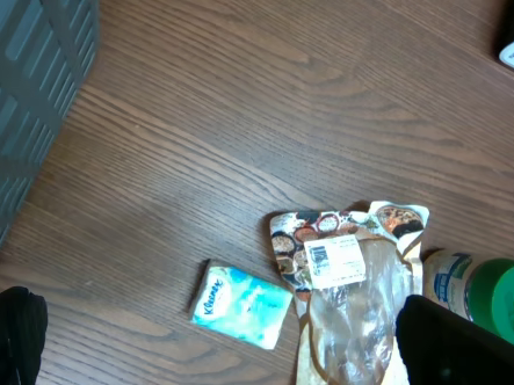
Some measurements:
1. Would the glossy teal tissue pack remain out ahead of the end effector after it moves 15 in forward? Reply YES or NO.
NO
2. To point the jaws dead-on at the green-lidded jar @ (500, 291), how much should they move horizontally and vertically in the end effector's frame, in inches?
8.6 to the right, then 5.3 down
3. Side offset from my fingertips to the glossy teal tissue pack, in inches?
0.8 to the right
